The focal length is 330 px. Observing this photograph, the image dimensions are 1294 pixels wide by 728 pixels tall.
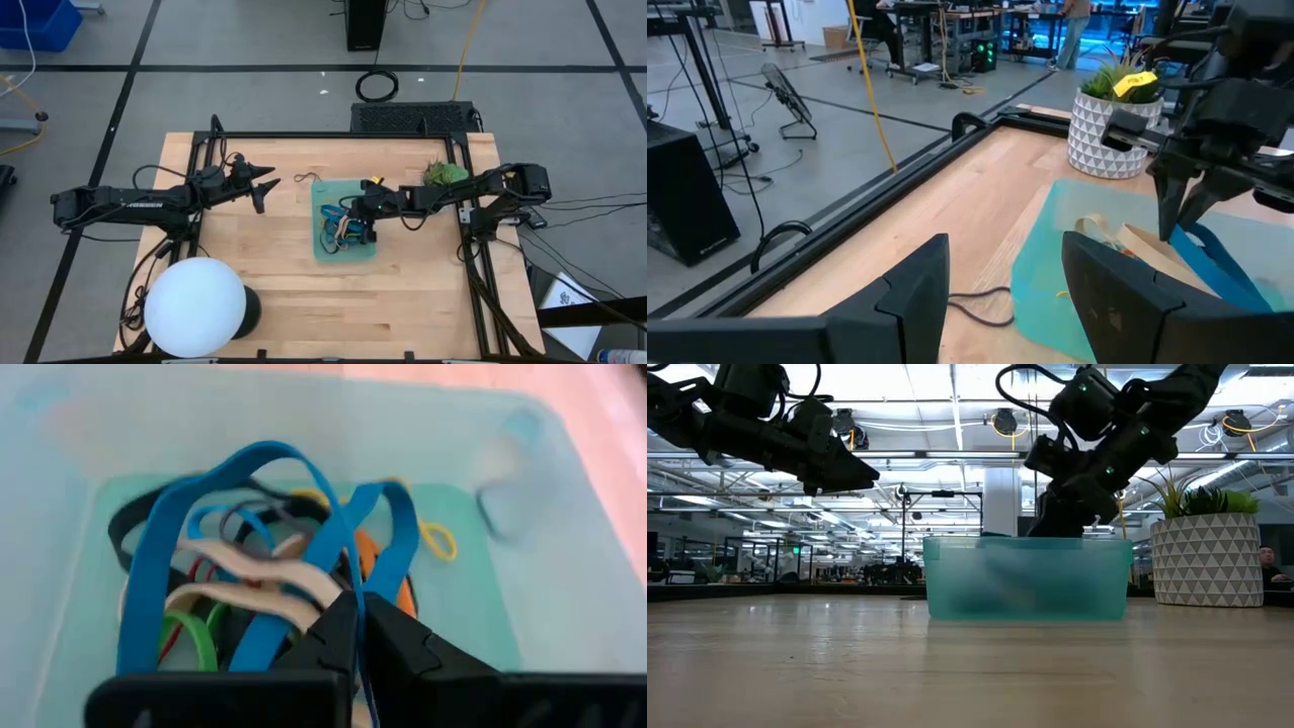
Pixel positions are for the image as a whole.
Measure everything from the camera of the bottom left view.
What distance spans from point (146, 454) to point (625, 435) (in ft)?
1.227

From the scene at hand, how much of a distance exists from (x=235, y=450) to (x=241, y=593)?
9.3cm

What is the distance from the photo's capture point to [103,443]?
169 millimetres

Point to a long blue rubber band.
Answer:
[247, 516]

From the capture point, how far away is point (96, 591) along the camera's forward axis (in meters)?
0.162

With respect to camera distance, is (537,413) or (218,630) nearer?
(218,630)

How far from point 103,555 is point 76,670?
0.186ft

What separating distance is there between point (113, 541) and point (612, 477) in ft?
1.140

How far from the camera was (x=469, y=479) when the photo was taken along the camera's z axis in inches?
8.46

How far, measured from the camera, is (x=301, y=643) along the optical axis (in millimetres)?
69

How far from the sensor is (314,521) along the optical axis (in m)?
0.179

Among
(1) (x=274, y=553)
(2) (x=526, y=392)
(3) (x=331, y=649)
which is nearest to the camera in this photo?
(3) (x=331, y=649)

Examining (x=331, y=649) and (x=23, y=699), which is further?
(x=23, y=699)

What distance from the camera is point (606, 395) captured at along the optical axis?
0.301m

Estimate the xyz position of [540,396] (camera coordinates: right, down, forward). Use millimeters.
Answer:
(188, -133, 285)

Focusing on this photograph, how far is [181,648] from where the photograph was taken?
0.503ft

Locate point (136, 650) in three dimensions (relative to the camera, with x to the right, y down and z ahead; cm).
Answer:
(-7.8, 4.2, 13.3)

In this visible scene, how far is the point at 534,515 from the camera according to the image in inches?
6.92
